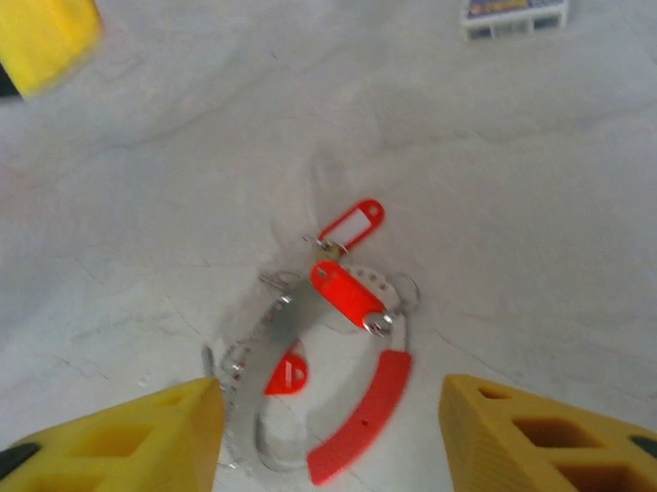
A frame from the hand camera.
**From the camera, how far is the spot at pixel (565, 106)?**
From where the picture was taken, the spot at pixel (565, 106) is about 22.5 cm away.

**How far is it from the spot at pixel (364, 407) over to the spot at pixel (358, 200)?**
Between the spot at pixel (364, 407) and the spot at pixel (358, 200), the distance is 12.5 cm.

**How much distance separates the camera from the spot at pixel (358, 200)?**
By my estimate, the spot at pixel (358, 200) is 26.1 cm from the camera.

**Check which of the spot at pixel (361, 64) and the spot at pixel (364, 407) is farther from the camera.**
Given the spot at pixel (361, 64) and the spot at pixel (364, 407), the farther one from the lens is the spot at pixel (361, 64).

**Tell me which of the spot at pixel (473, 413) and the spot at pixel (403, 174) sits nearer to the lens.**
Of the two, the spot at pixel (473, 413) and the spot at pixel (403, 174), the one nearest the camera is the spot at pixel (473, 413).

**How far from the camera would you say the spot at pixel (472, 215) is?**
The spot at pixel (472, 215) lies at roughly 22.5 cm from the camera.

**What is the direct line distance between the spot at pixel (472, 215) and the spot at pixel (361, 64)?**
The Euclidean distance from the spot at pixel (472, 215) to the spot at pixel (361, 64) measures 15.5 cm.

